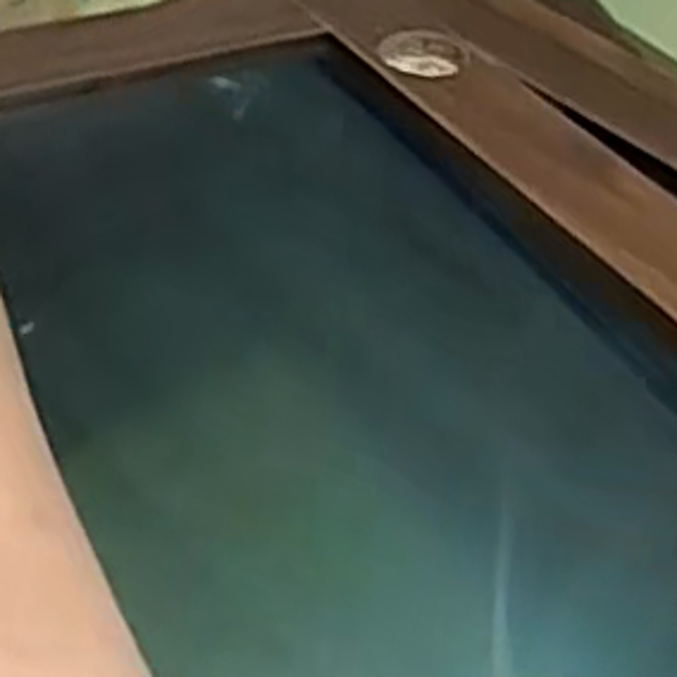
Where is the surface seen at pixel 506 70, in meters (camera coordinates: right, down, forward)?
(0.066, -0.106, 0.515)

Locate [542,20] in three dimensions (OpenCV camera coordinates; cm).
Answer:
(8.6, -13.4, 54.8)

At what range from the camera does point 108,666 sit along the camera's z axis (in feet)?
0.705

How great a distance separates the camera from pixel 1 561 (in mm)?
220

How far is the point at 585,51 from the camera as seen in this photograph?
538mm

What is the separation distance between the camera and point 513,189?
1.460ft

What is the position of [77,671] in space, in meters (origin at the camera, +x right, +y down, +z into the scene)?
(-0.039, 0.050, 0.210)

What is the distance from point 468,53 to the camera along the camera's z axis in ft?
1.709

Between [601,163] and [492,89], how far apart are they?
7.3cm

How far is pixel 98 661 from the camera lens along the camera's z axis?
0.215 m

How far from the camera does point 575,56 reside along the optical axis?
53.2 cm

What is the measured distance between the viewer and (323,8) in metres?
0.524

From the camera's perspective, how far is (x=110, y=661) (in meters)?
0.216
